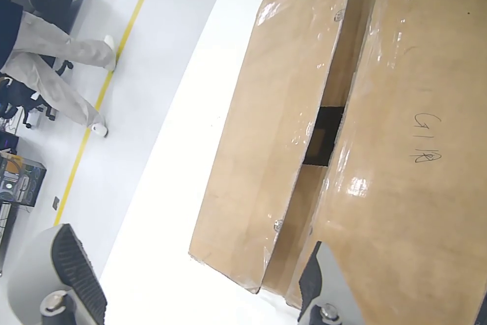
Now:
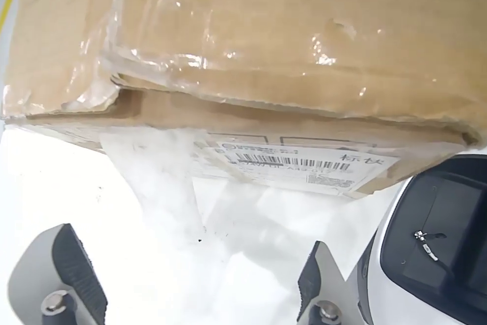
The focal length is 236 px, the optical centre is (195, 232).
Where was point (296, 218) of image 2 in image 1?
hidden
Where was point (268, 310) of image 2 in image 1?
out of view
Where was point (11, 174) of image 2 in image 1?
[140, 218]
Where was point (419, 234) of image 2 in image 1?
out of view
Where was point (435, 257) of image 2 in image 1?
out of view
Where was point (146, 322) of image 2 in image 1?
out of view
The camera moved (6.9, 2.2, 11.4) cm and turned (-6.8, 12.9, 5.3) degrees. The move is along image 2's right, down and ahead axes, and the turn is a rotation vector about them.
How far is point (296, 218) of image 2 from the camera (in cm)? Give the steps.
Match in image 1: hidden, so can't triangulate
Depth by eye ≈ 23.1 cm
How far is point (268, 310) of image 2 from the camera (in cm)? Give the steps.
Match in image 1: out of view, so can't triangulate
Depth by eye ≈ 24.6 cm
